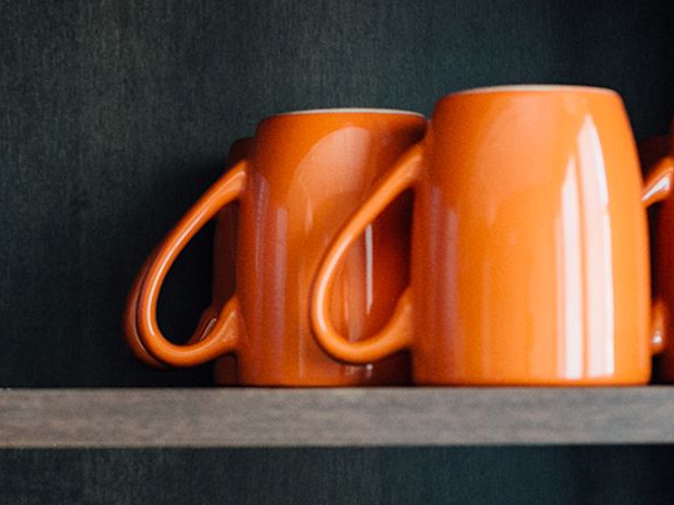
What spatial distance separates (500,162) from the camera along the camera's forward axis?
2.50 feet

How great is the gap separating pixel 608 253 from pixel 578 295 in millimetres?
26

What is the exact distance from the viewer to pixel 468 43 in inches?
40.7

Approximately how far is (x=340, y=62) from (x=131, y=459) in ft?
0.89

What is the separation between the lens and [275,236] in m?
0.81

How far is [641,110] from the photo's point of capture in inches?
41.2

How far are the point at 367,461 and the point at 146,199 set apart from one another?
0.67ft

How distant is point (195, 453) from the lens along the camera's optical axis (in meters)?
1.02

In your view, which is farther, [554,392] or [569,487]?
[569,487]

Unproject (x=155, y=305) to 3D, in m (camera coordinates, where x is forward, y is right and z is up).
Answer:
(0.93, -0.10, -0.03)

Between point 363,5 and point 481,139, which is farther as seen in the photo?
point 363,5

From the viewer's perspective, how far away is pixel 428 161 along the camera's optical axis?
0.78 meters

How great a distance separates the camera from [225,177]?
32.9 inches

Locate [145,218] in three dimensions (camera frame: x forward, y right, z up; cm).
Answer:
(101, -11, 2)

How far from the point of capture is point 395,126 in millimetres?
827

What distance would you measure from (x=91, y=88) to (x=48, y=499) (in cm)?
25

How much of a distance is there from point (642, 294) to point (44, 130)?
1.28ft

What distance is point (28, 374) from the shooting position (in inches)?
39.1

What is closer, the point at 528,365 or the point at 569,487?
the point at 528,365

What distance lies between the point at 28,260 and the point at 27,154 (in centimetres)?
6

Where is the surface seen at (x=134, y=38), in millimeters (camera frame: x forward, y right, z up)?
(1010, -121, 129)
